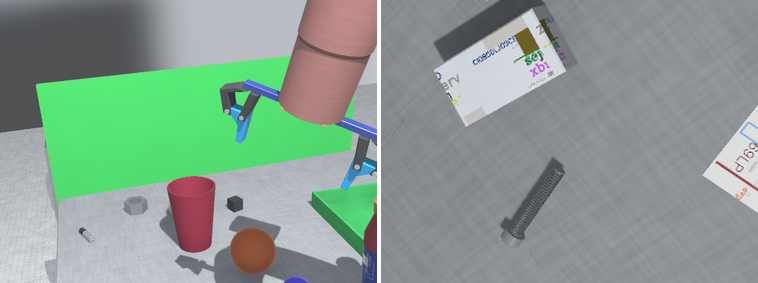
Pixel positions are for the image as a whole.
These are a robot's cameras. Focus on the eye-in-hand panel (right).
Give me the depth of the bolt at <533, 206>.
368 mm
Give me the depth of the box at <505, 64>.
332 mm
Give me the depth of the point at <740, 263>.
359 mm
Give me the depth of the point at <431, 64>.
371 mm
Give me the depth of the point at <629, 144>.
356 mm
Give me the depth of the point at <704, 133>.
345 mm
